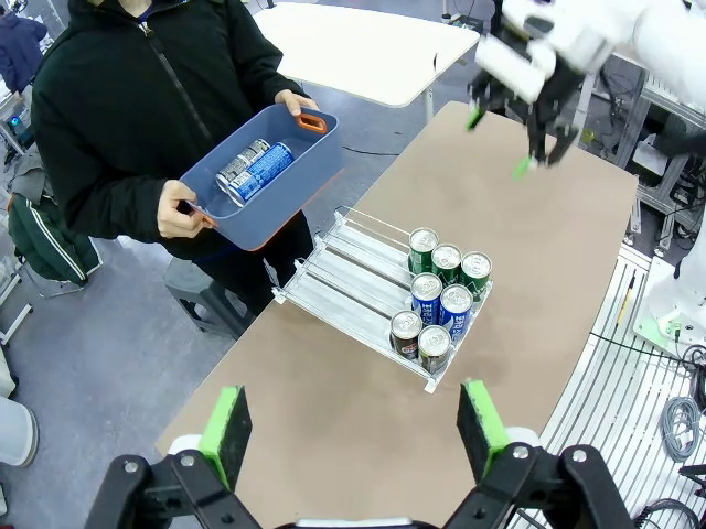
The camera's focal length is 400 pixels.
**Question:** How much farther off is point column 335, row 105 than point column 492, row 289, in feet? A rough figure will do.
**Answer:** Compared with point column 492, row 289, point column 335, row 105 is farther from the lens by 6 feet.

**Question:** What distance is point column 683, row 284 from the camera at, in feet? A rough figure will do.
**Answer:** The depth of point column 683, row 284 is 2 feet.

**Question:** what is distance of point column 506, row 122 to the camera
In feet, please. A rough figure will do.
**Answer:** From the lens, point column 506, row 122 is about 3 feet away.

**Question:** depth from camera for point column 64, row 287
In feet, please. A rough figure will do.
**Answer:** Looking through the camera, point column 64, row 287 is about 7 feet away.

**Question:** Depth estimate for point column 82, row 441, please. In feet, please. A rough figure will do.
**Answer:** In camera coordinates, point column 82, row 441 has a depth of 5 feet.

